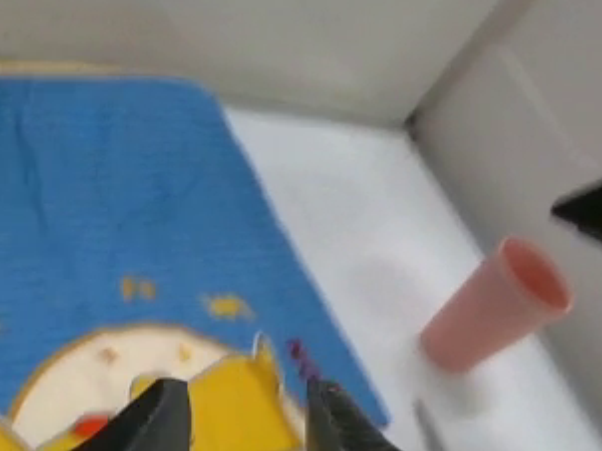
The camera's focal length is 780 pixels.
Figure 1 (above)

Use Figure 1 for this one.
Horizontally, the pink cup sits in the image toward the right.
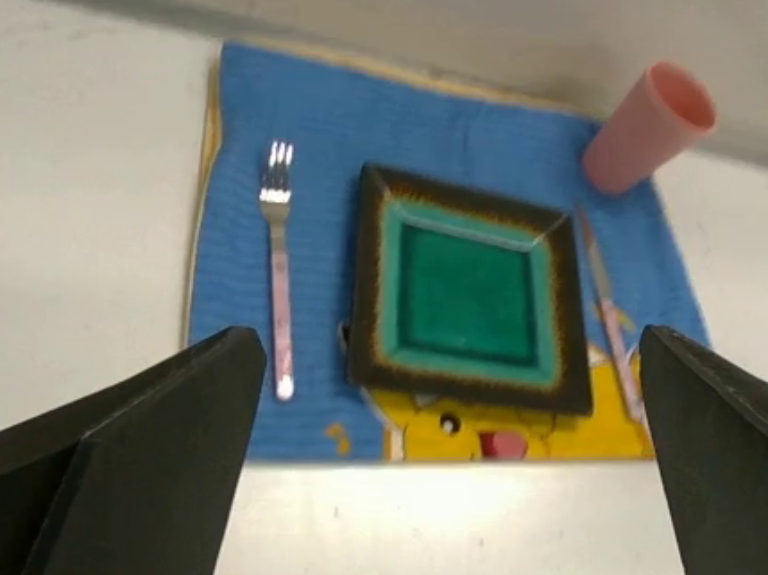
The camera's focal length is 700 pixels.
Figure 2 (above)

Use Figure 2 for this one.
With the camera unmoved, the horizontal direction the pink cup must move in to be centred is left.
